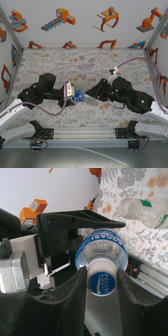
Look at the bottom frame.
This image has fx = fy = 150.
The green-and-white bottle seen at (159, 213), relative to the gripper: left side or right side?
right
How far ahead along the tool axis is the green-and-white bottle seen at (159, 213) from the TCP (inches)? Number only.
6.7
